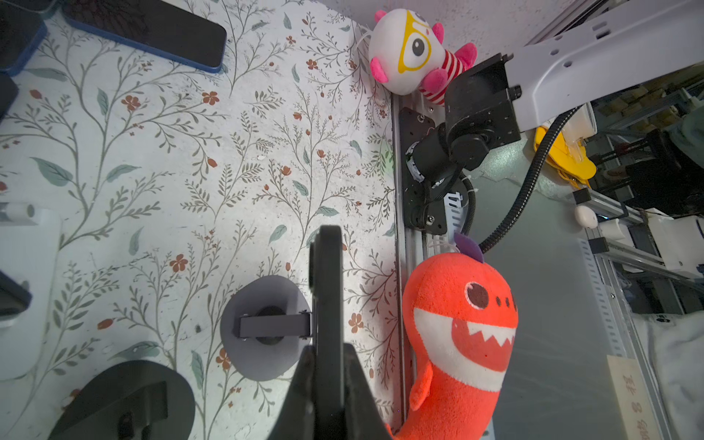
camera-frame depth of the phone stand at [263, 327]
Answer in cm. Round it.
21 cm.
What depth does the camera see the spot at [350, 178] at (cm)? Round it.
33 cm.
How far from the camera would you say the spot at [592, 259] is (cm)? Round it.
52 cm.
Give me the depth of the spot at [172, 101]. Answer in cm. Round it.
27 cm.
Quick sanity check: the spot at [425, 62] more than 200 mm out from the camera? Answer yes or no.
Yes.
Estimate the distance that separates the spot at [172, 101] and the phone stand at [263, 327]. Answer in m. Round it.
0.24 m.
